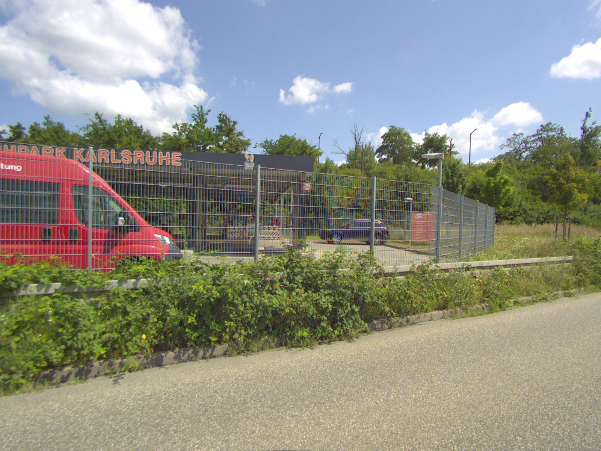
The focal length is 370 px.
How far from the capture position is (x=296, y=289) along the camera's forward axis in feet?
17.2

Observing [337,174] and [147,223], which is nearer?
[147,223]

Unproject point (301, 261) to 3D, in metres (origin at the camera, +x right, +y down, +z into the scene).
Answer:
(0.01, 0.51, 5.48)

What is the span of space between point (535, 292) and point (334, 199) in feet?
94.1

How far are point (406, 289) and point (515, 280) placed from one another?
12.3ft

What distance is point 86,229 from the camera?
20.1 feet

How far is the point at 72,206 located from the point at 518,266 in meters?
8.99

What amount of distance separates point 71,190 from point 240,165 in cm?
945

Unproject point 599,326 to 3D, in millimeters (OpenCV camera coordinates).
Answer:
(4759, 1537, 6033)

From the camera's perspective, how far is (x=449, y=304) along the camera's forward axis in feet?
22.3

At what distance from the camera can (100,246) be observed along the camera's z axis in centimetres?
618

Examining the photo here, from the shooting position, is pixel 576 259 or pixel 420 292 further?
pixel 576 259

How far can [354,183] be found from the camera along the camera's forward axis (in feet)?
140

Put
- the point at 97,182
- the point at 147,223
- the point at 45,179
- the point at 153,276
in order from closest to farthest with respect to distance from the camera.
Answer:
the point at 153,276 → the point at 45,179 → the point at 97,182 → the point at 147,223

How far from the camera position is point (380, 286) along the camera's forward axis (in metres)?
5.50

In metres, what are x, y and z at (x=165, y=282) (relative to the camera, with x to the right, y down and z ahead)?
(-1.65, 0.67, 4.46)

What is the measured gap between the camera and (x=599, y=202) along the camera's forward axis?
38.6 m

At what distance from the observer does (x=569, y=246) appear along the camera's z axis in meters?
10.3

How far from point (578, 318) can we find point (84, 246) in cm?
789

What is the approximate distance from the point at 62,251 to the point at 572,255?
12.4 meters

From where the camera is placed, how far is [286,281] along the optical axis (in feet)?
17.6

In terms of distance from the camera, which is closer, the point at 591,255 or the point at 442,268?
the point at 442,268

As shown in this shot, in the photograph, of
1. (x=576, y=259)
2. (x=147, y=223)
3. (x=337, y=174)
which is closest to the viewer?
(x=147, y=223)
